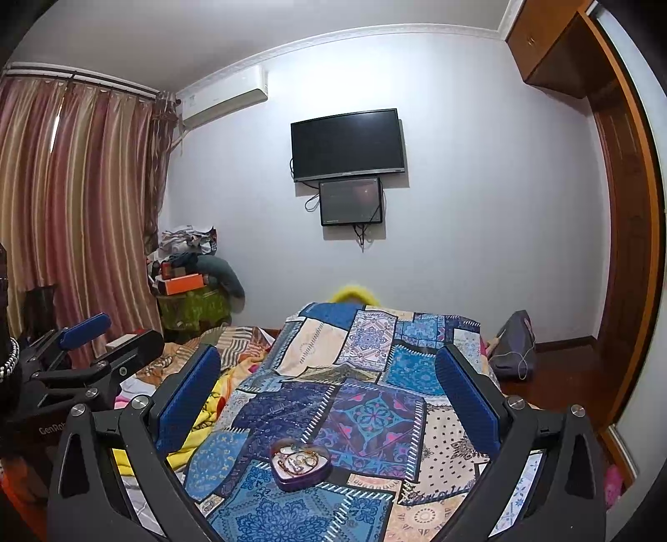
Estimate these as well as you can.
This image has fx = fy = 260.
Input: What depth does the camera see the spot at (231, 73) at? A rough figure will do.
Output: The depth is 1.66 metres.
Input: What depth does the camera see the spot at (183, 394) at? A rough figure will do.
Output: The depth is 0.08 metres.
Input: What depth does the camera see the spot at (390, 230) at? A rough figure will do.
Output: The depth is 1.59 metres.
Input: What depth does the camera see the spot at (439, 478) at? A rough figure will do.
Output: The depth is 0.29 metres.
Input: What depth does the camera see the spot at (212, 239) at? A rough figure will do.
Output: The depth is 1.91 metres.
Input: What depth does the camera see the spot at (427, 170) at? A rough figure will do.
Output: The depth is 1.44 metres.
